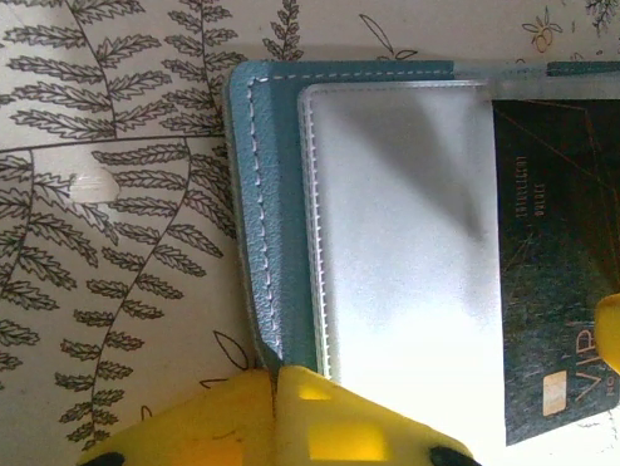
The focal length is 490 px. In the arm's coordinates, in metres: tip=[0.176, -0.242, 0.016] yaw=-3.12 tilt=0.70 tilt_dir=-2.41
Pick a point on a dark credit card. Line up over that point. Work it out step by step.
Dark credit card: at (561, 150)
Spot straight below the gripper: (266, 390)
Offset right in the picture ≈ 0.078 m
Offset up in the picture ≈ 0.048 m
Picture right, in the arm's axes = (cos(yaw), sin(yaw)) = (cos(-3.12), sin(-3.12)) = (-1.000, -0.022)
Picture up, in the arm's axes = (-sin(yaw), cos(yaw)) = (0.022, -1.000)
Move = offset right * picture right + offset up * picture up = 0.078 * (-1.000, -0.022) + 0.048 * (0.022, -1.000) = (-0.077, -0.050) m
Goal = tip + move = (0.176, -0.242) + (-0.077, -0.050) = (0.099, -0.292) m
Length of the move = sqrt((-0.077)^2 + (-0.050)^2) = 0.092 m
Lined up before the move (within 0.02 m)? 0.092 >= 0.02, so no
